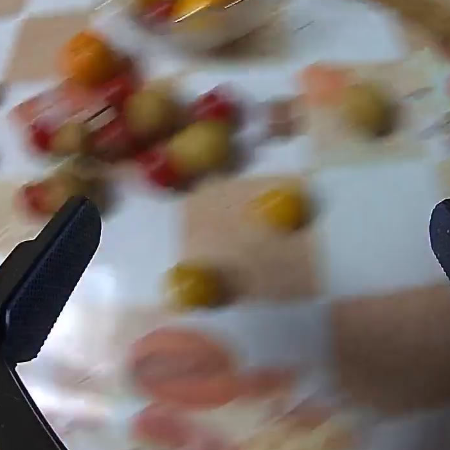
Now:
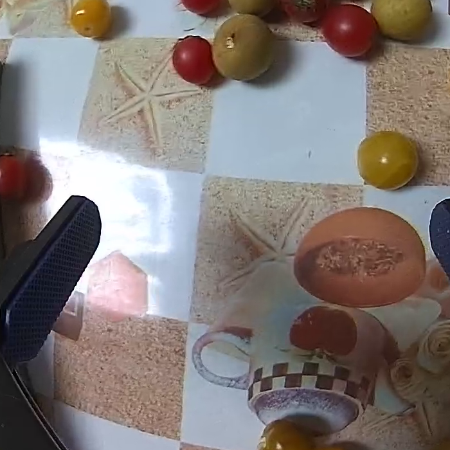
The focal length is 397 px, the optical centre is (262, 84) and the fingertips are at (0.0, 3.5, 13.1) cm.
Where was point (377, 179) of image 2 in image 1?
[174, 306]
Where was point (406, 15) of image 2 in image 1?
[202, 154]
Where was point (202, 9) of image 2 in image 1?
[45, 153]
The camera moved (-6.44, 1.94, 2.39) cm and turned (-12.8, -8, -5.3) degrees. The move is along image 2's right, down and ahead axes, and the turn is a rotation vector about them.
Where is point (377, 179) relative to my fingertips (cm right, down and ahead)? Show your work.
Same point in image 1: (174, 306)
Lens distortion: too large to triangulate
Estimated depth ≈ 14.2 cm
Right of the camera ≈ 4.3 cm
Down from the camera ≈ 3.5 cm
Offset = (right, down, depth) − fingertips = (4.3, 3.5, 14.2) − (0.0, 3.5, 13.1) = (4.3, 0.0, 1.1) cm
Between the fingers? maybe
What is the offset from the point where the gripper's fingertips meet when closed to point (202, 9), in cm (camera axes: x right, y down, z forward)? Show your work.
Same point in image 1: (45, 153)
Lens distortion: too large to triangulate
Estimated depth ≈ 18.2 cm
Right of the camera = (x − centre x) × depth ÷ focal length = (202 − 262) × 18.2 ÷ 397 = -2.8 cm
Down from the camera = (y − centre y) × depth ÷ focal length = (9 − 84) × 18.2 ÷ 397 = -3.4 cm
Offset = (right, down, depth) − fingertips = (-2.8, -3.4, 18.2) − (0.0, 3.5, 13.1) = (-2.8, -6.9, 5.1) cm
Between the fingers? no
